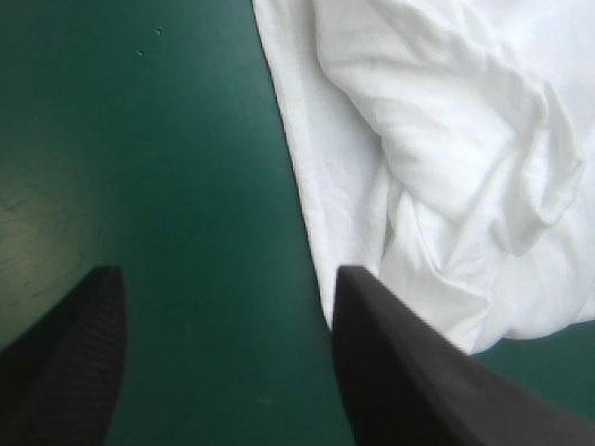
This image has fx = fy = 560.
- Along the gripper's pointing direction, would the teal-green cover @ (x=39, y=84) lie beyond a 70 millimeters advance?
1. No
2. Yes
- 2
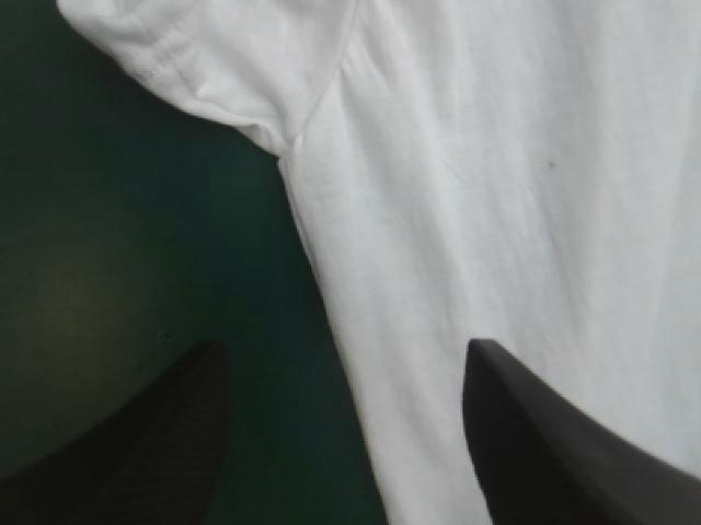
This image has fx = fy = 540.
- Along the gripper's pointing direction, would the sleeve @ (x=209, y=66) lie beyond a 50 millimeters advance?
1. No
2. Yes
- 2
